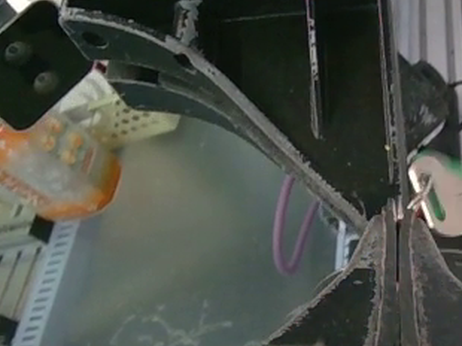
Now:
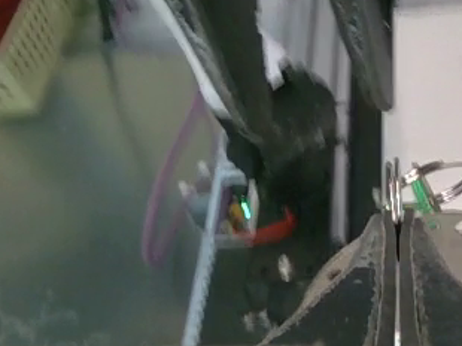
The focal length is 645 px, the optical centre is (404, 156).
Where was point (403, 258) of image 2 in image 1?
on the gripper
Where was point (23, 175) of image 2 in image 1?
[172, 194]
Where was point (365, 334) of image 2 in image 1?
on the gripper
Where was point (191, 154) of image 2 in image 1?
hidden
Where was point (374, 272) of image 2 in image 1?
on the gripper
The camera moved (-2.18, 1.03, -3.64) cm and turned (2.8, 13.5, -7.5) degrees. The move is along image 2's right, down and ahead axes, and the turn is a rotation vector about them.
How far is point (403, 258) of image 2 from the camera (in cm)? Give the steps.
Match in image 1: it moves with the camera, so can't triangulate
Estimated depth ≈ 11.2 cm
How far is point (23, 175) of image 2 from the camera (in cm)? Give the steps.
Match in image 1: (172, 194)
Lens distortion: too large to triangulate
Estimated depth ≈ 65.4 cm
